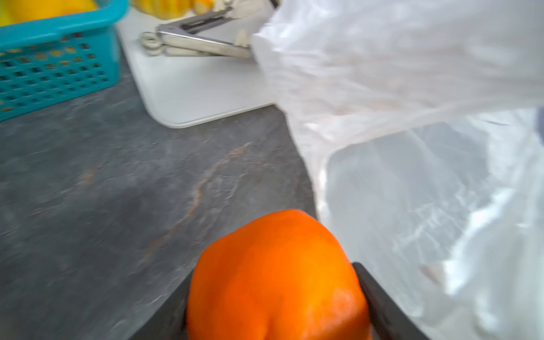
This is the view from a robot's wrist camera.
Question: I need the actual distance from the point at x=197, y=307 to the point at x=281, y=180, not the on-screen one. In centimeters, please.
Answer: 21.7 cm

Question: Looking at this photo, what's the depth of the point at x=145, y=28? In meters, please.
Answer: 0.280 m

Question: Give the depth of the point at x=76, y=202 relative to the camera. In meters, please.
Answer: 0.196 m

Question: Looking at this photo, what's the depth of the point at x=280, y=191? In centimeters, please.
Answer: 27.0 cm

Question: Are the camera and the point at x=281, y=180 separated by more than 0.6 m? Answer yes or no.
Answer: No

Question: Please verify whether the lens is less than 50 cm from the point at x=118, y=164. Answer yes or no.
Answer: Yes

